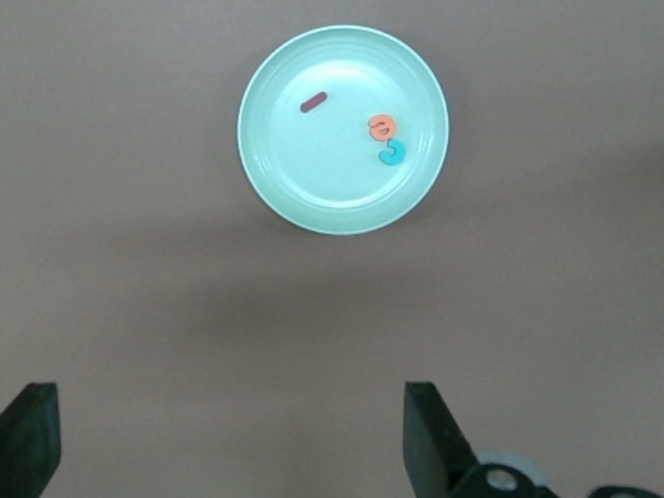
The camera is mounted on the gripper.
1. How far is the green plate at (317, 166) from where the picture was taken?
Looks like 572 mm.
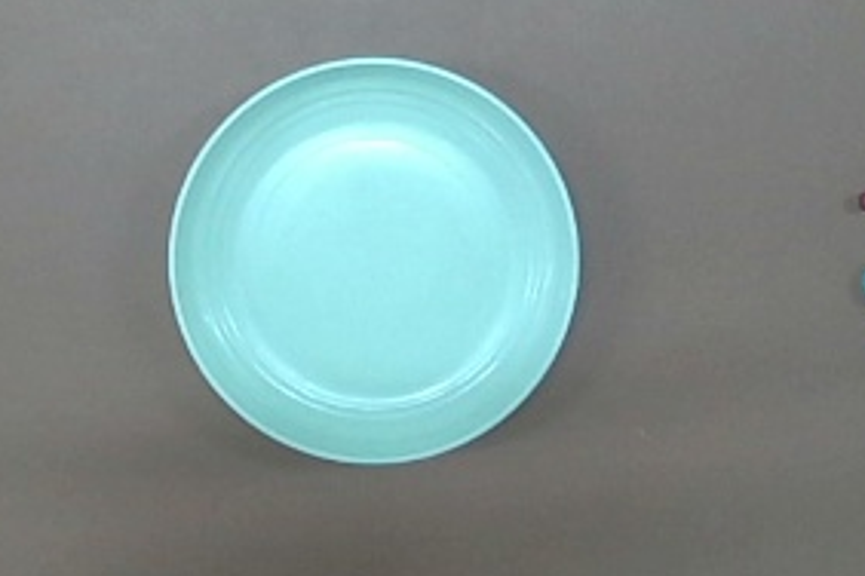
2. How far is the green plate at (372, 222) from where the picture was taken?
Looks like 590 mm.
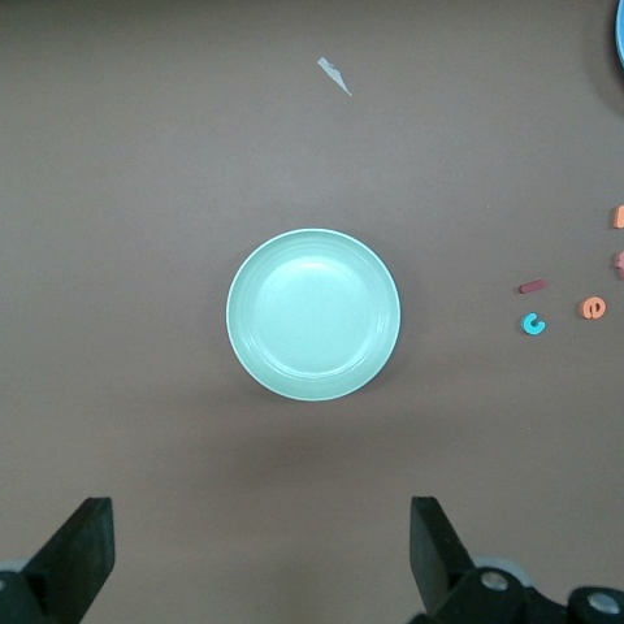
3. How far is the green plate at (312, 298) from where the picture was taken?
Looks like 589 mm.
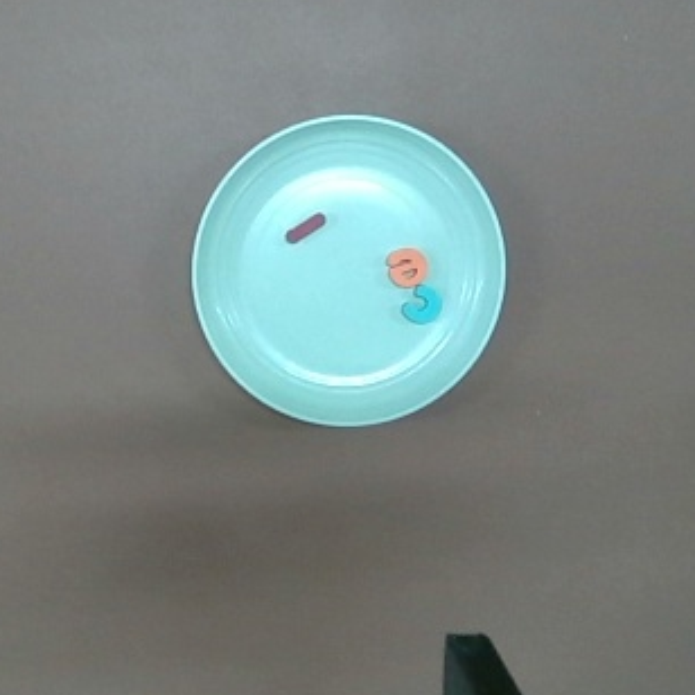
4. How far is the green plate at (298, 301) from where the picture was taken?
Looks like 573 mm.
